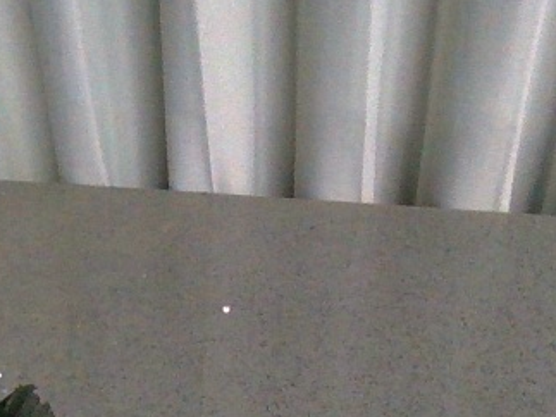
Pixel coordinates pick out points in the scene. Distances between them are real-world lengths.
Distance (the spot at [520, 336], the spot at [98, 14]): 47.5 cm
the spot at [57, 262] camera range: 61.1 cm
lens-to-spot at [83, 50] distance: 67.5 cm
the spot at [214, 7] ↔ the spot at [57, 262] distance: 26.9 cm
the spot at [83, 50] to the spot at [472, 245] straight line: 41.7 cm
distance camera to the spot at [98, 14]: 66.5 cm
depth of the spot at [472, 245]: 65.4 cm
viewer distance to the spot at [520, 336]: 52.4 cm
